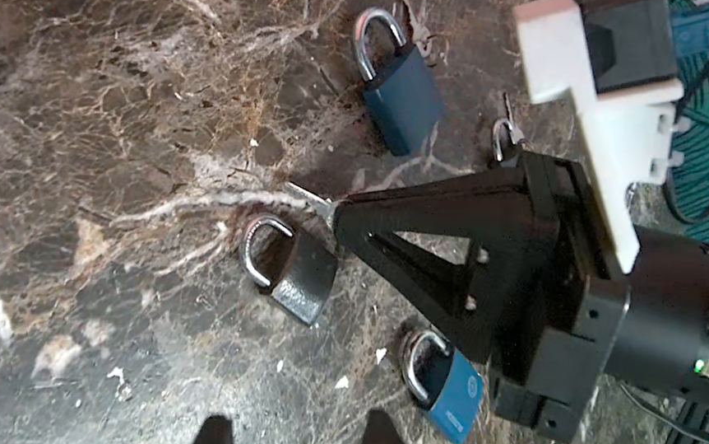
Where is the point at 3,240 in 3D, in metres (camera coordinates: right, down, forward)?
(-0.112, 0.005, 0.168)

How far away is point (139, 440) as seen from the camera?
0.207 m

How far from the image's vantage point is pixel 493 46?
0.374m

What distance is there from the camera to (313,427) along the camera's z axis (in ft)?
0.883

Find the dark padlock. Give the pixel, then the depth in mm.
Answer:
(296,276), 242 mm

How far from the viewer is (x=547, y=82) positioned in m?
0.193

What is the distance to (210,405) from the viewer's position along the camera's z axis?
228 mm

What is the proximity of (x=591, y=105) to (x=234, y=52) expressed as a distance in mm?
138

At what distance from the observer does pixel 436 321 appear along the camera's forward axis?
244 millimetres

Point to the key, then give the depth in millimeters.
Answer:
[308,198], 261 millimeters

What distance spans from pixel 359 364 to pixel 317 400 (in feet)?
0.098

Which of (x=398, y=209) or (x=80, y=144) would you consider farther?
(x=398, y=209)

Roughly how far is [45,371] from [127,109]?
0.087m

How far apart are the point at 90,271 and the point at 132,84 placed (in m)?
0.065

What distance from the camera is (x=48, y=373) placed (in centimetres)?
18.1

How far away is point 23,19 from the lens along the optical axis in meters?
0.165

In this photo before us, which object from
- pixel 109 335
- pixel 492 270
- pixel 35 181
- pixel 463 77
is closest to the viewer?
pixel 35 181

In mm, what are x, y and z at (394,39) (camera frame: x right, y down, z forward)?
(20, -92, 288)

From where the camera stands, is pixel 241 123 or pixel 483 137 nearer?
pixel 241 123
